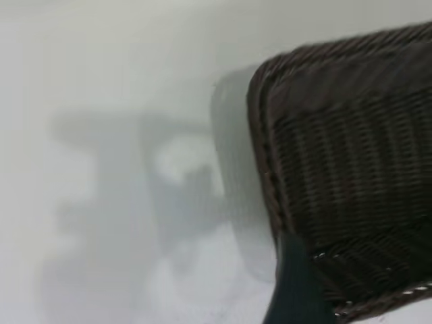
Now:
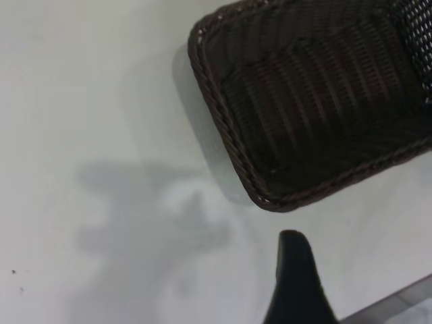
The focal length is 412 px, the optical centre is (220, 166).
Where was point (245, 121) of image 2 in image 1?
[288, 182]
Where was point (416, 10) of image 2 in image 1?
out of view
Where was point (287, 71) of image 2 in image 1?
[349, 129]
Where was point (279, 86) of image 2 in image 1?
[336, 147]
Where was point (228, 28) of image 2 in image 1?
[302, 74]
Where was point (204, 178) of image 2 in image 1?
[225, 241]
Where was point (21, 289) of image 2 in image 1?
out of view
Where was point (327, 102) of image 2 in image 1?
[389, 176]
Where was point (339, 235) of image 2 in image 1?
out of view
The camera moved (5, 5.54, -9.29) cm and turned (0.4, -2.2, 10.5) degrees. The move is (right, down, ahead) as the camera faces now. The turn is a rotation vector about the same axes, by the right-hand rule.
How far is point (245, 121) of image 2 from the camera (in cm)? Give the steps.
Same point in image 1: (288, 182)
Lens distortion: small
Corrected for the turn = (288, 182) rotated by (-0.4, 2.2, -10.5) degrees = (306, 171)
Disparity in x = 306 - 245 = 61 px
Pixels from centre = 306 - 220 = 86 px
Depth = (focal length × move right - pixels from centre × move ahead) / disparity = (412 × 5 - 86 × (-9.29)) / 61 = (2060 - (-798.94)) / 61 = 2858.94 / 61 = 46.9 cm
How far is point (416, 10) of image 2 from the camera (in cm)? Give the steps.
Same point in image 1: out of view, so can't triangulate
Estimated depth ≈ 47.7 cm
